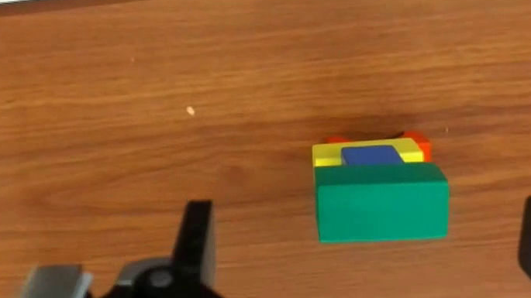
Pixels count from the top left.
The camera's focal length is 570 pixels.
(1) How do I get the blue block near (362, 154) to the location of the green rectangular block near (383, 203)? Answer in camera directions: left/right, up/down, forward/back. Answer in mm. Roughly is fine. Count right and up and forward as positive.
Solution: [2, -23, -49]
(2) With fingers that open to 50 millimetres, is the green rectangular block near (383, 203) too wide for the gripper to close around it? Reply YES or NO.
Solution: NO.
